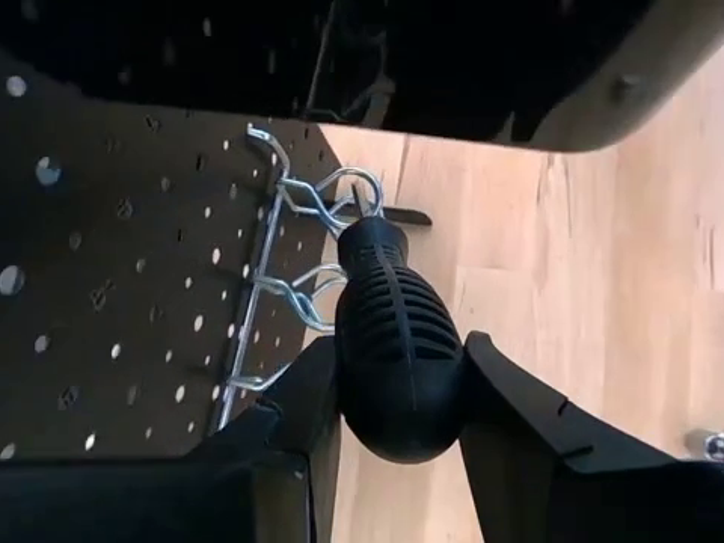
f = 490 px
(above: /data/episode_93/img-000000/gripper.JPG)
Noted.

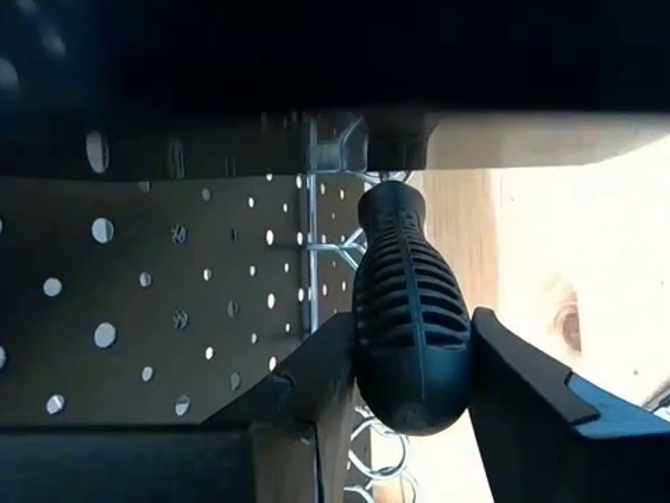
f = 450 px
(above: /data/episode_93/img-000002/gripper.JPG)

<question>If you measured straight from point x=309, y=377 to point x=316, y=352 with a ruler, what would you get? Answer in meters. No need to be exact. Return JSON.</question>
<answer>{"value_m": 0.01}</answer>
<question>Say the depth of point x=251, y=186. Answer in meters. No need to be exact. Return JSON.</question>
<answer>{"value_m": 0.18}</answer>
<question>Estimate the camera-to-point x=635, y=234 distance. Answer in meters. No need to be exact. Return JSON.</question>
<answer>{"value_m": 0.25}</answer>
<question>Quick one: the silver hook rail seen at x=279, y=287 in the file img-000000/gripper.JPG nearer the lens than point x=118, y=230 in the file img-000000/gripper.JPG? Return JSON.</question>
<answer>{"value": false}</answer>
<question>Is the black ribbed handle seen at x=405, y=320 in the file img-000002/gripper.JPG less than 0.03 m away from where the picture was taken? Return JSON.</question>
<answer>{"value": false}</answer>
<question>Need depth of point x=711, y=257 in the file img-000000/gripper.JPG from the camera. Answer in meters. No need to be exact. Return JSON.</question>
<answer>{"value_m": 0.28}</answer>
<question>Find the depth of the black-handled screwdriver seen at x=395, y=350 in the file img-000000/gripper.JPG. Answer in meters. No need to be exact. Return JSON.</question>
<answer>{"value_m": 0.09}</answer>
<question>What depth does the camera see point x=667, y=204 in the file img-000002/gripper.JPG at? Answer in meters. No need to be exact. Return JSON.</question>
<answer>{"value_m": 0.24}</answer>
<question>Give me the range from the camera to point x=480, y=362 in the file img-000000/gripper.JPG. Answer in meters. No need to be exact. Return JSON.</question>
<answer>{"value_m": 0.09}</answer>
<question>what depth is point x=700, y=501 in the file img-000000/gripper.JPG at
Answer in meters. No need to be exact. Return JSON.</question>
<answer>{"value_m": 0.04}</answer>
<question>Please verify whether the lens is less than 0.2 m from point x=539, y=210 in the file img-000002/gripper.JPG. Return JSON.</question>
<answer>{"value": false}</answer>
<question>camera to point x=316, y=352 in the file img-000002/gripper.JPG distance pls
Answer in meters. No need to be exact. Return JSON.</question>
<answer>{"value_m": 0.08}</answer>
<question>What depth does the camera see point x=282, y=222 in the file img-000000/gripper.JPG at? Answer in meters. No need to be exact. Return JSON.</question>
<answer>{"value_m": 0.23}</answer>
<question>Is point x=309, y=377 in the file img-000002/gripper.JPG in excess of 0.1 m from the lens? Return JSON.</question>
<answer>{"value": false}</answer>
